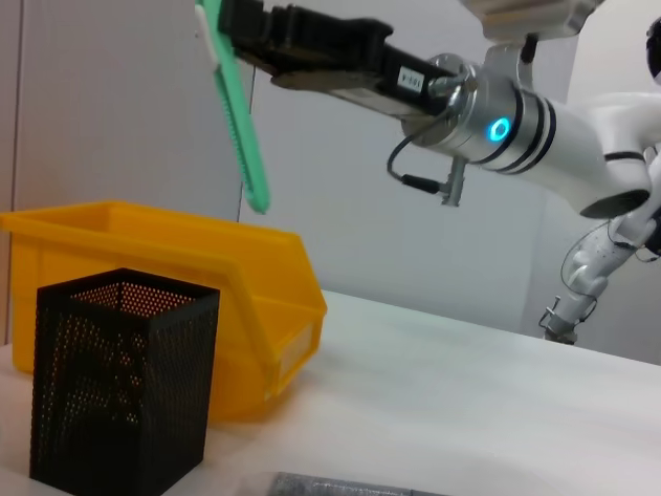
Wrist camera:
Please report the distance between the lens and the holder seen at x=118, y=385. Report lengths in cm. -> 32.5
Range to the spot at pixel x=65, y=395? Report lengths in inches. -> 13.3
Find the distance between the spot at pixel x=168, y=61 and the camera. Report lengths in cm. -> 67.9
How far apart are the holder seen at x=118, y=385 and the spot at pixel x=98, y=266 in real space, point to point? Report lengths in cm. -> 14.1
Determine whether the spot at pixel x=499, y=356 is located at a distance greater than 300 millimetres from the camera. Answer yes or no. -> yes
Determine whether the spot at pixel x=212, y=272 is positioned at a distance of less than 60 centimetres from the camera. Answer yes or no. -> yes
